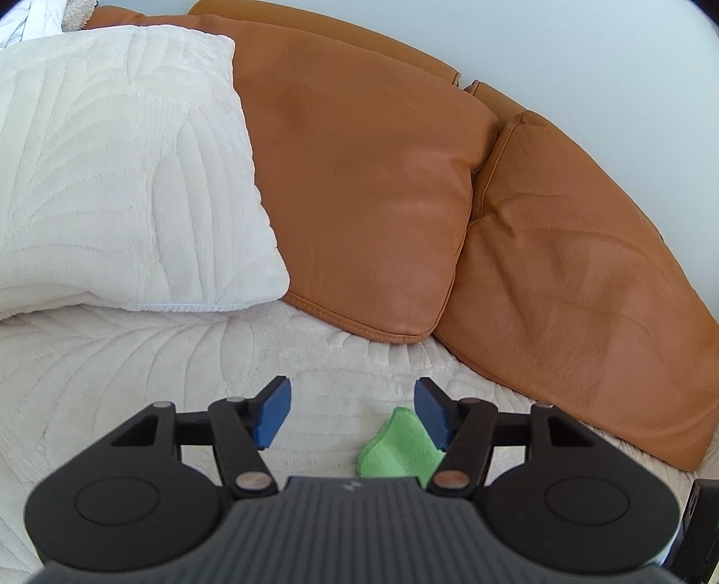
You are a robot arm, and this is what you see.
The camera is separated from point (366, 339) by 0.36 meters.
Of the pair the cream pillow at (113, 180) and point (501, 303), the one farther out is point (501, 303).
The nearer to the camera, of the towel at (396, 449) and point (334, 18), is the towel at (396, 449).
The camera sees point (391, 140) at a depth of 0.38 meters.
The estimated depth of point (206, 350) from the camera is 0.25 meters.
